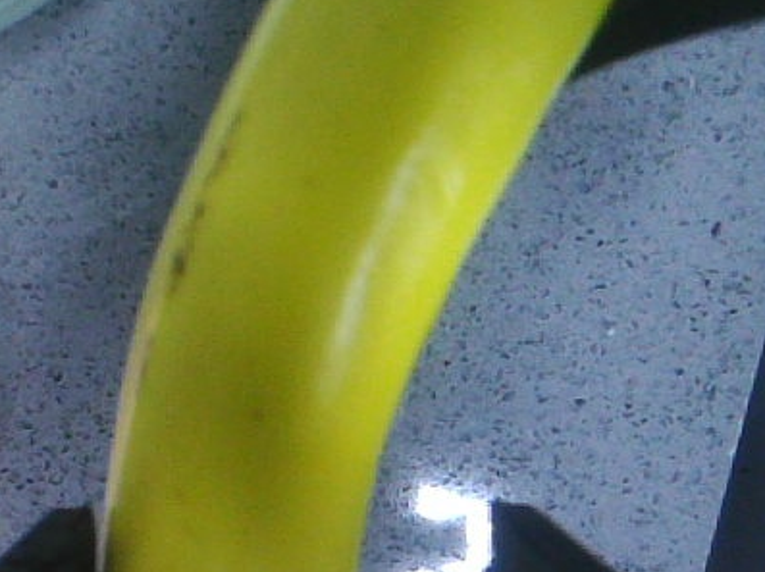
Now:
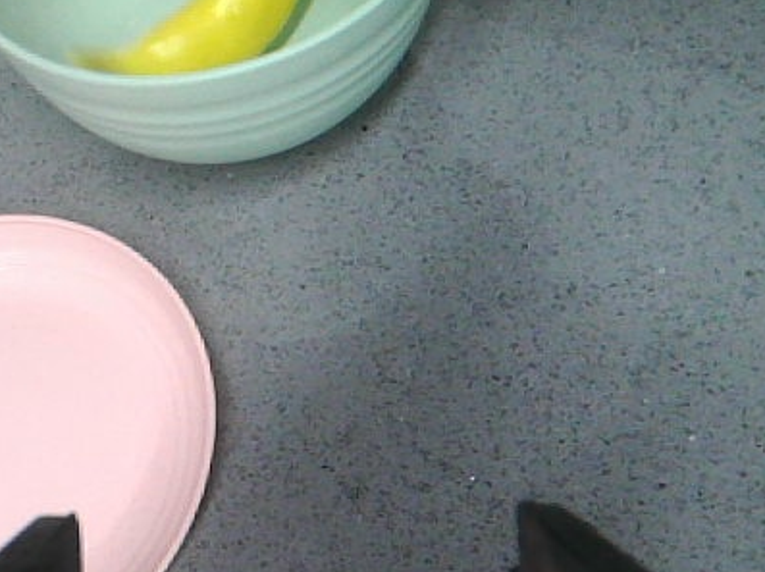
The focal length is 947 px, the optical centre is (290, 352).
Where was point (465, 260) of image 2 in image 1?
hidden
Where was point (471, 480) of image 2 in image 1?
hidden
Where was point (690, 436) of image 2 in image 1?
[610, 329]
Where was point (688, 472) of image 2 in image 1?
[611, 380]
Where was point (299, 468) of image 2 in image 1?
[97, 460]
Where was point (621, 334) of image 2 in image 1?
[508, 197]
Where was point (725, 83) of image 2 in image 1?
out of view
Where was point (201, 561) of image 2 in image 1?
out of view
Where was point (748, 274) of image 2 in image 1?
[666, 85]
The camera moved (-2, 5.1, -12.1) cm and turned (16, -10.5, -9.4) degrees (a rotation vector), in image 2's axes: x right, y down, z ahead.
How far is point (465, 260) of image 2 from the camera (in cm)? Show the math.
Same point in image 1: hidden, so can't triangulate
Depth ~ 39.5 cm
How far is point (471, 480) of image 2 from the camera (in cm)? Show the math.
Same point in image 1: hidden, so can't triangulate
Depth ~ 36.1 cm
